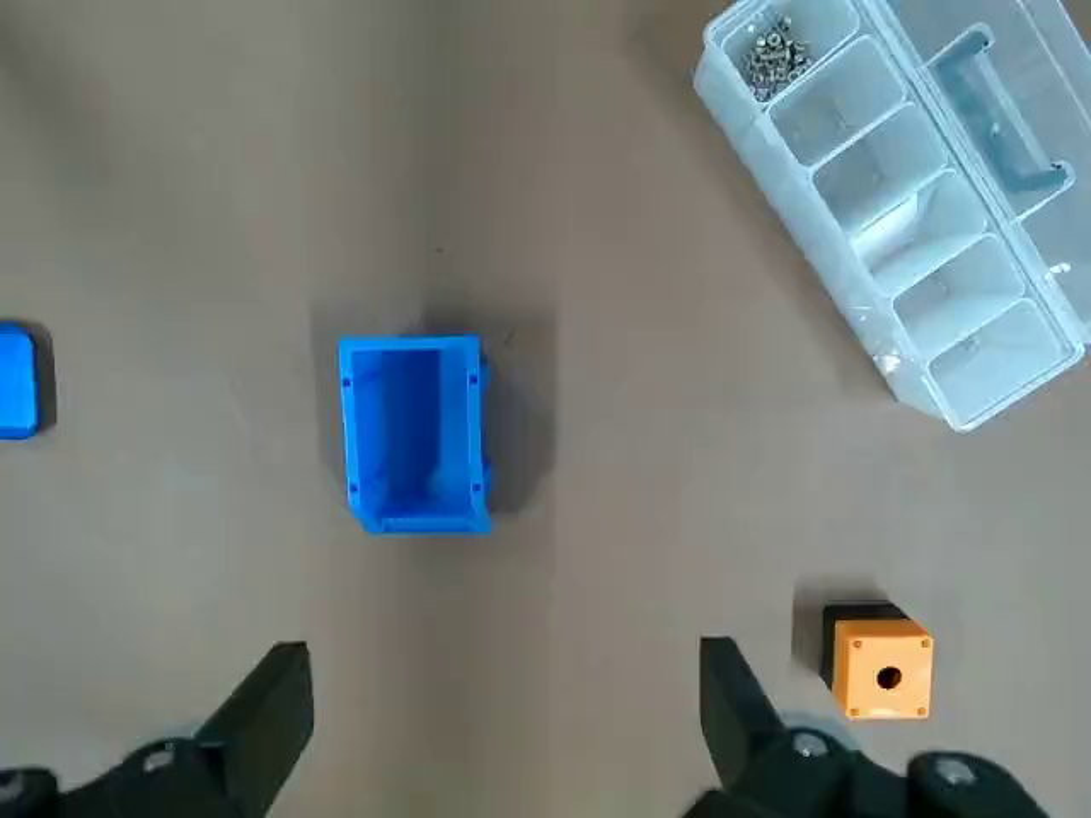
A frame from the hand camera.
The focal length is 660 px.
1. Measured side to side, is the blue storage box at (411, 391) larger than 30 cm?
no
